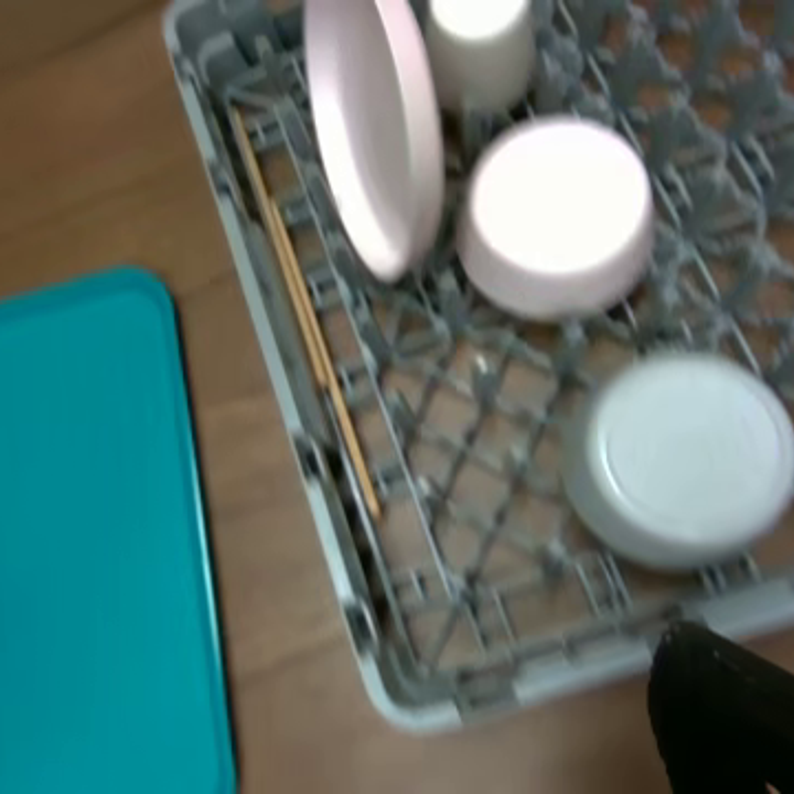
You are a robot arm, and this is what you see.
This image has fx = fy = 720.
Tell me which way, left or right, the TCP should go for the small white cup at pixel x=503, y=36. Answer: Right.
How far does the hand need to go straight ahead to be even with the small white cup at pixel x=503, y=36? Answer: 39.3 cm.
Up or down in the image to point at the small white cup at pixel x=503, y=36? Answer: Up.
